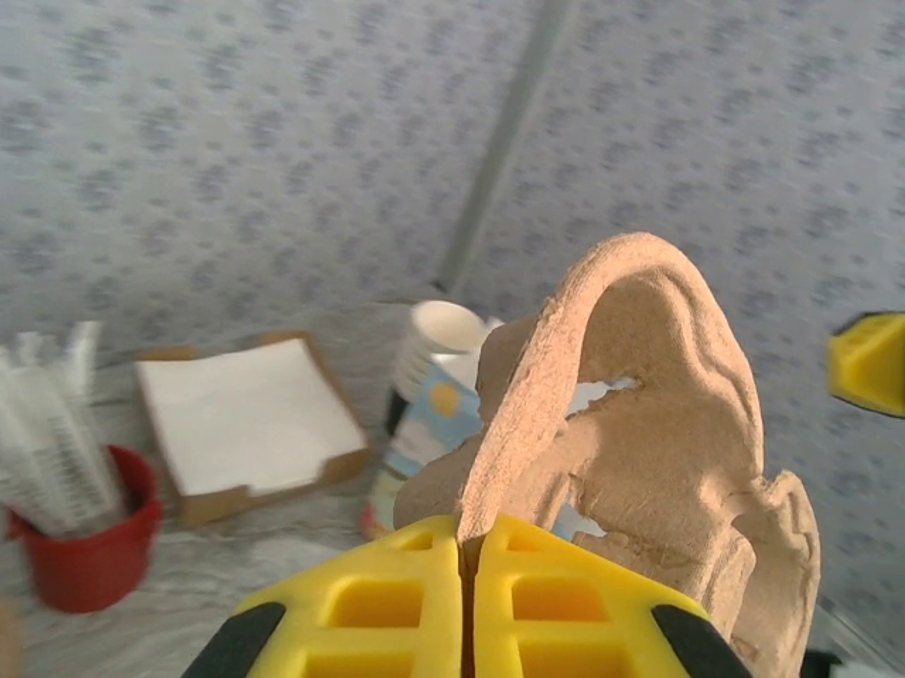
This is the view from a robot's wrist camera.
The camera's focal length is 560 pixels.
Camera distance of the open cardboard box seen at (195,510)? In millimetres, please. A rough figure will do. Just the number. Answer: 542
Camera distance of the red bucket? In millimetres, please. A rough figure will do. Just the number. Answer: 441
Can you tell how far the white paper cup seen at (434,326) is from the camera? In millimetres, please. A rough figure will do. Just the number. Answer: 636
